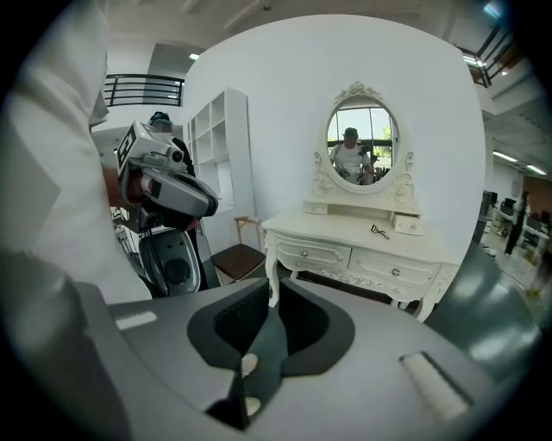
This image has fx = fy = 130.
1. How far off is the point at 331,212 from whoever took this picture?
roughly 88.0 cm
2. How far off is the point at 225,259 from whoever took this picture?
roughly 105.7 cm
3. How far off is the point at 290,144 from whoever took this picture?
roughly 103.5 cm
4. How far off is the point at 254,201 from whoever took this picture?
roughly 144.9 cm
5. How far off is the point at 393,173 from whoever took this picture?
roughly 62.7 cm
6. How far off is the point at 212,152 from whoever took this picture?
roughly 127.2 cm
